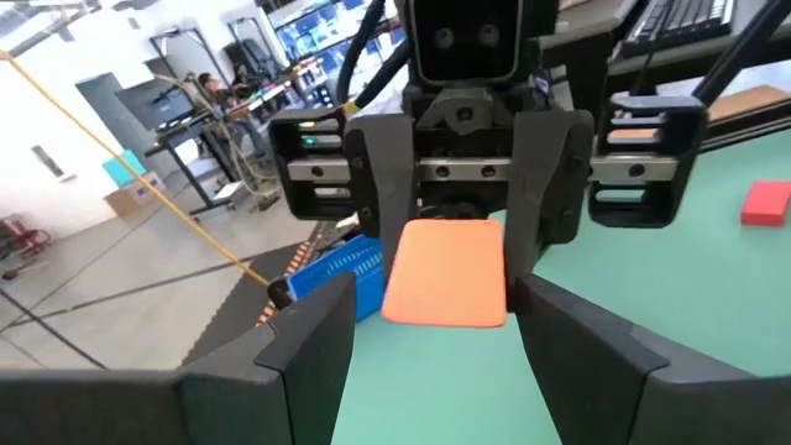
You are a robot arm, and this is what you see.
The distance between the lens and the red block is 387 mm.
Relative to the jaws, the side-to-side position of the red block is 347 mm to the right.
